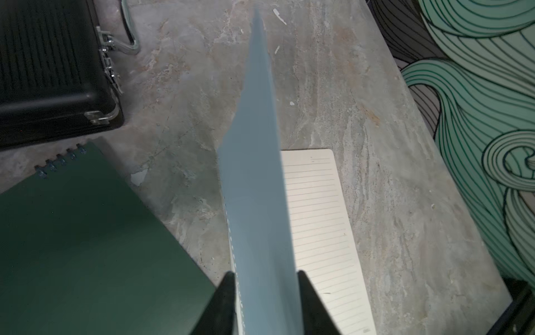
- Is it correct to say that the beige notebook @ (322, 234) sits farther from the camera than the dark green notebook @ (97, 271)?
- yes
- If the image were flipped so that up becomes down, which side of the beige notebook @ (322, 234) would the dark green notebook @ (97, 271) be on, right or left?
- left
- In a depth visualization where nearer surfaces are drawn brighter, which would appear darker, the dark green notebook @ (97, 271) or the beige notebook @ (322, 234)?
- the beige notebook
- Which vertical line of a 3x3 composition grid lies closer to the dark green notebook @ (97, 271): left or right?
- left
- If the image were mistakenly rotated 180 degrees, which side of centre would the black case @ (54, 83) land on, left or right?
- right
